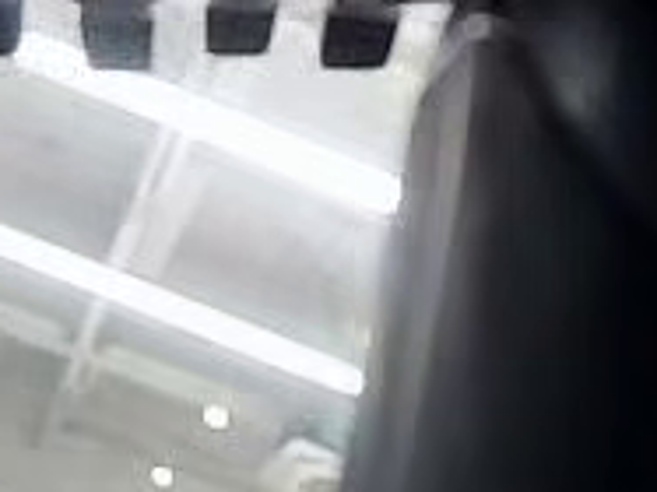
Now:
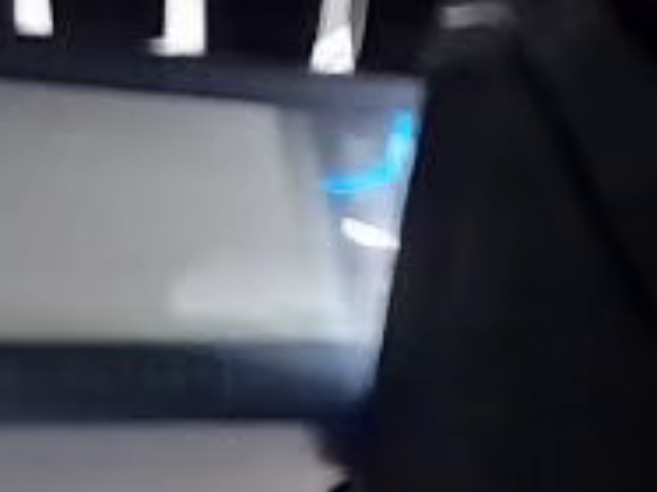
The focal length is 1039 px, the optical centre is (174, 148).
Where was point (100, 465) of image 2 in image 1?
out of view
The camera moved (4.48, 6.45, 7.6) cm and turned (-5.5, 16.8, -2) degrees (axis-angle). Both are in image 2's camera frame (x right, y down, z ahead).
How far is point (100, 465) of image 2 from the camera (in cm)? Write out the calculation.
In image 1: out of view, so can't triangulate
Depth by eye ≈ 6.5 cm
